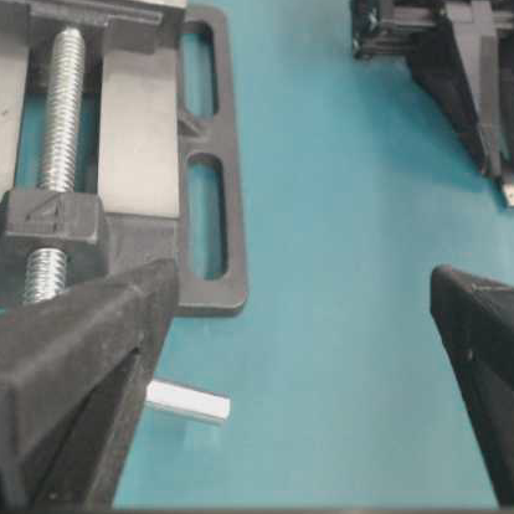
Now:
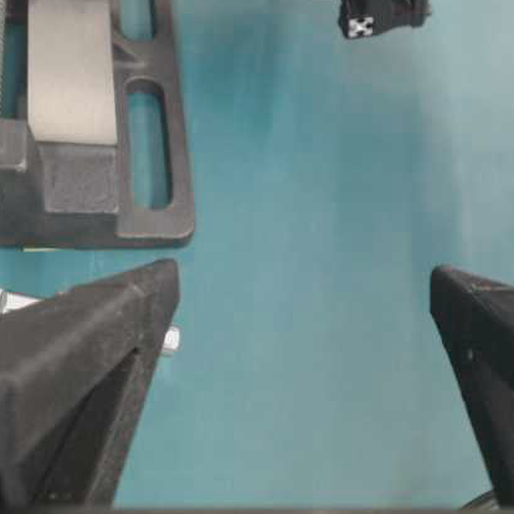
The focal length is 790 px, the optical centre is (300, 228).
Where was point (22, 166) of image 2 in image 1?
[94, 239]
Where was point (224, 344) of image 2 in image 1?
[271, 414]
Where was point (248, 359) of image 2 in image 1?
[294, 429]
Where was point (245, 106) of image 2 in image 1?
[298, 181]
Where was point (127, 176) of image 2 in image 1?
[185, 247]
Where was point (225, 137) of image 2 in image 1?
[278, 210]
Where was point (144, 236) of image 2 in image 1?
[200, 305]
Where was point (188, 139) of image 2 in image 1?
[243, 212]
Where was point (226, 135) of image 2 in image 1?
[279, 209]
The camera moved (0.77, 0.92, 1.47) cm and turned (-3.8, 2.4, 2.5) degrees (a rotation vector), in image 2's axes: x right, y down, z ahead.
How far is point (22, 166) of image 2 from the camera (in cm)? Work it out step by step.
Same point in image 1: (94, 239)
Lens distortion: small
Corrected for the turn = (94, 239) rotated by (3.8, -2.4, -2.5) degrees = (58, 196)
Disparity in x = 58 − 22 = 36 px
Pixels from centre = 58 − 300 = -242 px
Depth = (focal length × move right − pixels from centre × move ahead) ÷ disparity = (790 × 0.77 − (-242) × 1.47) ÷ 36 = (608.3 − (-355.74)) ÷ 36 = 964.04 ÷ 36 = 26.8 cm
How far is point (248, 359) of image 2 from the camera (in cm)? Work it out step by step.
Same point in image 1: (294, 429)
Lens distortion: small
Corrected for the turn = (294, 429) rotated by (3.8, -2.4, -2.5) degrees = (269, 375)
Disparity in x = 269 − 248 = 21 px
Pixels from centre = 269 − 300 = -31 px
Depth = (focal length × move right − pixels from centre × move ahead) ÷ disparity = (790 × 0.77 − (-31) × 1.47) ÷ 21 = (608.3 − (-45.57)) ÷ 21 = 653.87 ÷ 21 = 31.1 cm
